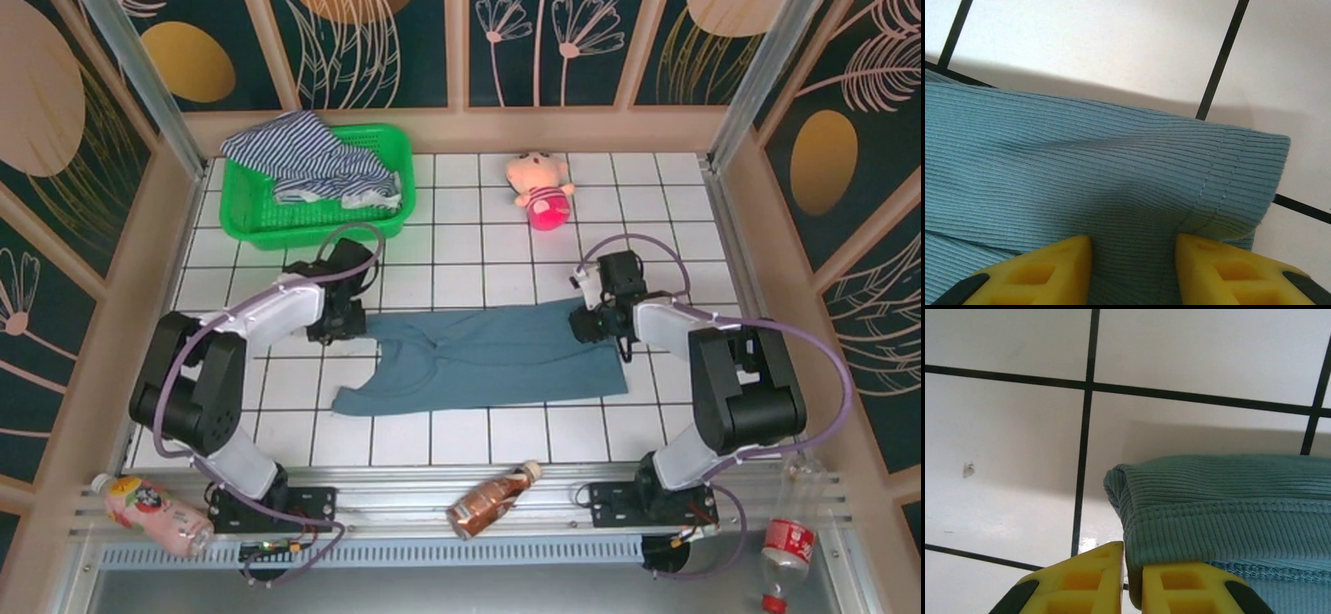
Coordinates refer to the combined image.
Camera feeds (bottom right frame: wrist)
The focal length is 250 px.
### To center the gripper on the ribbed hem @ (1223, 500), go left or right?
right

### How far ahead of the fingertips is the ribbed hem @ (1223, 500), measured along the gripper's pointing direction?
about 0.2 inches

